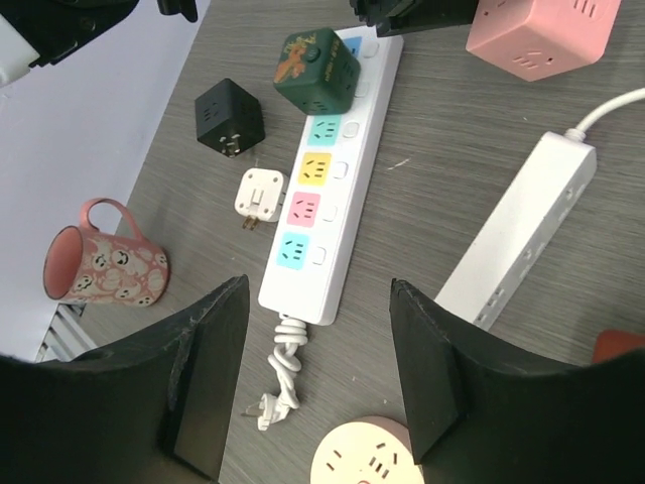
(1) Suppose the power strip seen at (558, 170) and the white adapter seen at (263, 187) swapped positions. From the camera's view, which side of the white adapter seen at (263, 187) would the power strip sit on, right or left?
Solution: left
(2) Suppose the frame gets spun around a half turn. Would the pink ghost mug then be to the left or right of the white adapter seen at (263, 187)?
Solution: right
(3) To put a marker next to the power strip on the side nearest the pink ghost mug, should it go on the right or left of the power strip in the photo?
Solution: left
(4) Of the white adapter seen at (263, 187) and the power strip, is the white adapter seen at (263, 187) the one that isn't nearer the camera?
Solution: yes
